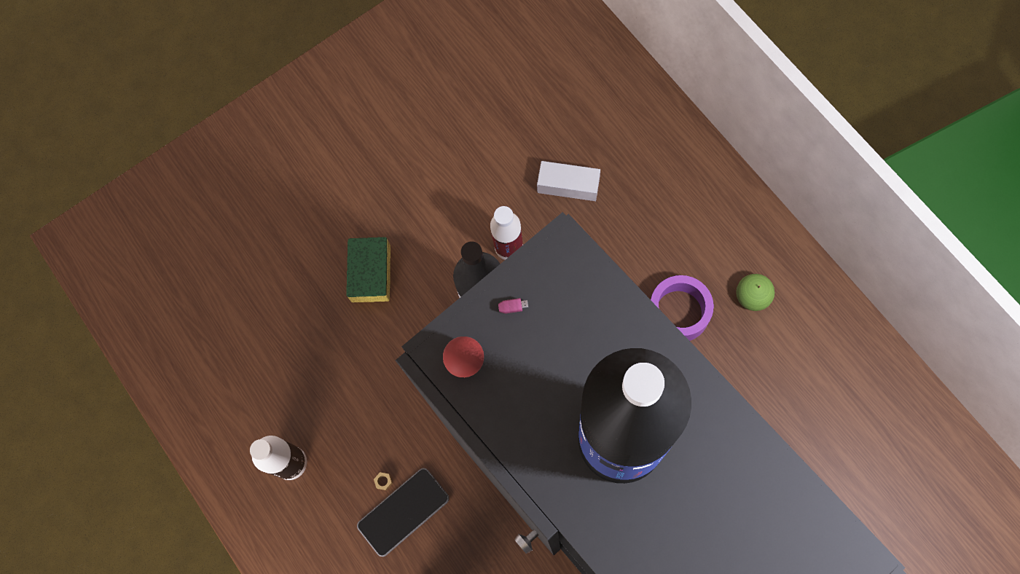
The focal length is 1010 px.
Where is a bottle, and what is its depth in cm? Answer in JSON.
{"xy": [632, 414], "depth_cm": 76.6}
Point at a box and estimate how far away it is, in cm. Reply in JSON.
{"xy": [568, 181], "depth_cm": 172.5}
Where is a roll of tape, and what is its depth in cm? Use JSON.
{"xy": [695, 291], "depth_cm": 167.0}
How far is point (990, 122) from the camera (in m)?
2.177
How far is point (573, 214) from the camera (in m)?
1.750
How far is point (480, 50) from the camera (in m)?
1.849
